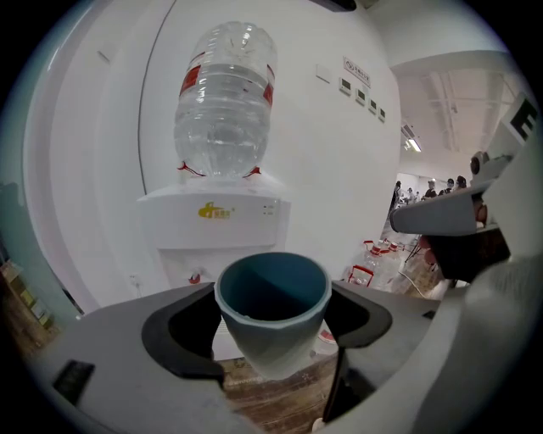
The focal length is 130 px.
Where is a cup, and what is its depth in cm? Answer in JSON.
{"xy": [272, 297], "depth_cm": 10.2}
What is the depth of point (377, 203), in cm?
86.0
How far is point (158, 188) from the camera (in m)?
0.364
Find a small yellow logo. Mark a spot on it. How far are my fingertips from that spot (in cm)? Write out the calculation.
Where the fingertips would meet: pixel (281, 276), depth ≈ 11.0 cm
Small yellow logo: pixel (209, 211), depth ≈ 21.0 cm
Forward = object depth − fingertip depth = 21.0 − 11.0 = 10.0 cm
Right of the fingertips ≈ -11.7 cm
Down from the fingertips ≈ -6.4 cm
Distance = √(forward² + right² + down²) = √(10.0² + (-11.7)² + (-6.4)²) = 16.7 cm
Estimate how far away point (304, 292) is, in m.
0.095
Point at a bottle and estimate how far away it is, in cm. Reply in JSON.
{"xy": [223, 112], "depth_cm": 20.1}
